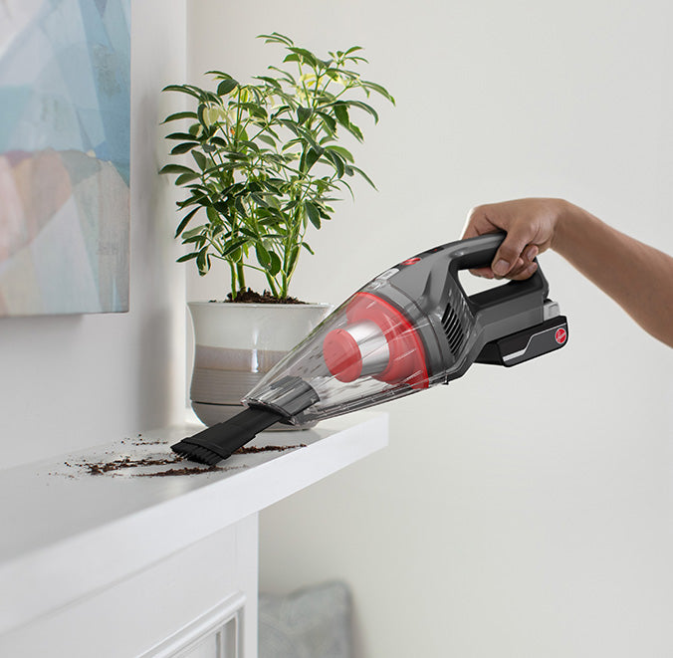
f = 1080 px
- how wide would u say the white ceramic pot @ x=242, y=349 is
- Looks like 0.21 meters.
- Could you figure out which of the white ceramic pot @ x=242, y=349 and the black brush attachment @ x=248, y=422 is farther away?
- The white ceramic pot is the more distant one.
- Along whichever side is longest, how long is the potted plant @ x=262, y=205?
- 0.51 meters.
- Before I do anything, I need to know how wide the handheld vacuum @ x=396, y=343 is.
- My estimate is 0.13 meters.
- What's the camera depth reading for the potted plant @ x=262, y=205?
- Estimated at 1.39 meters.
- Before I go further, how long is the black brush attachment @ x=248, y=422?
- 0.15 meters, roughly.
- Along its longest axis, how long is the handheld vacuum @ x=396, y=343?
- It's 0.45 meters long.
